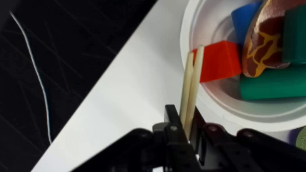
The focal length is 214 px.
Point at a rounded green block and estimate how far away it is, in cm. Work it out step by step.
Position in the image: (279, 83)
Opposite edges: (277, 69), (279, 98)
Size in the image = √((279 - 277)² + (98 - 69)²) = 29 px
Actual size ≈ 2.8 cm
Depth = focal length × actual size / size in the image = 214 × 2.8 / 29 = 20.7 cm
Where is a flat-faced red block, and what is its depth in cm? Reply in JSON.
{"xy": [219, 61], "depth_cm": 17.9}
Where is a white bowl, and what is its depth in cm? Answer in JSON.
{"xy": [262, 124], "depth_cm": 19.3}
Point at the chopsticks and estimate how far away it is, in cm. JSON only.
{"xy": [194, 83], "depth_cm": 14.8}
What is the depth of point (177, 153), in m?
0.097
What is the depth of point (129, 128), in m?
0.263
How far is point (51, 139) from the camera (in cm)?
106.8
